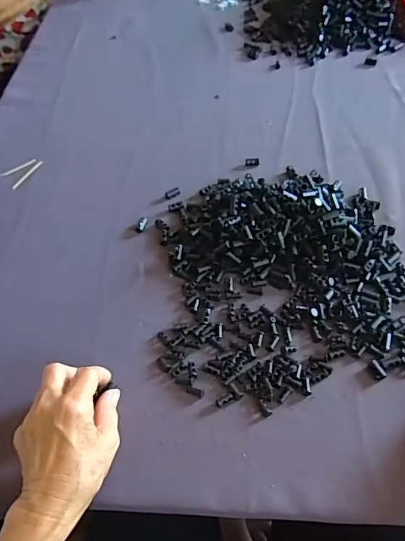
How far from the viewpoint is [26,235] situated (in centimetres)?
55.9

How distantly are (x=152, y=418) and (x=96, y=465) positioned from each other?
2.76 inches

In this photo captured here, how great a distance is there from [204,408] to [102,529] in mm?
174

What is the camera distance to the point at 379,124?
0.626 metres

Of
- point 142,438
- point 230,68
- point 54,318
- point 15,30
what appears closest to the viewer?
point 142,438

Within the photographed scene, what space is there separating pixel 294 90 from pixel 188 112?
0.536 ft

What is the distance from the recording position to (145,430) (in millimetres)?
379

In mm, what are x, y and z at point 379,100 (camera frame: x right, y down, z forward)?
(259, -242, 662)

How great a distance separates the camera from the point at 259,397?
38.7 centimetres

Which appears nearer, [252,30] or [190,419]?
[190,419]

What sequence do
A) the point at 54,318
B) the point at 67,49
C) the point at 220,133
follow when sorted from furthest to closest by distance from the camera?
the point at 67,49 > the point at 220,133 > the point at 54,318

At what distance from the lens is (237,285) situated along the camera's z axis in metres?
0.470

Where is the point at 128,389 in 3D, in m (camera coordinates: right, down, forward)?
(-0.068, 0.113, 0.408)

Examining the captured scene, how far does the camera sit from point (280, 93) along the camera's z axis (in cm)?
69.6

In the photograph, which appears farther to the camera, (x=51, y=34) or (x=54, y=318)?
(x=51, y=34)

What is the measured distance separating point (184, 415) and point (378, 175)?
38.4 centimetres

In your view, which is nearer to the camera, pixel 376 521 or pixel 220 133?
pixel 376 521

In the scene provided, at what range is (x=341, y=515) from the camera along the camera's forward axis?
325 millimetres

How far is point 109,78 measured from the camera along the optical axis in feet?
2.503

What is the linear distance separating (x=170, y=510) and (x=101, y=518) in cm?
13.3

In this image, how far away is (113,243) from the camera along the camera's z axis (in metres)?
0.537

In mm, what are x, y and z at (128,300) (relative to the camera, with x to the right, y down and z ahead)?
(-78, 34, 480)

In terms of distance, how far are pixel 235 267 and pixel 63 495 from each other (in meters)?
0.274
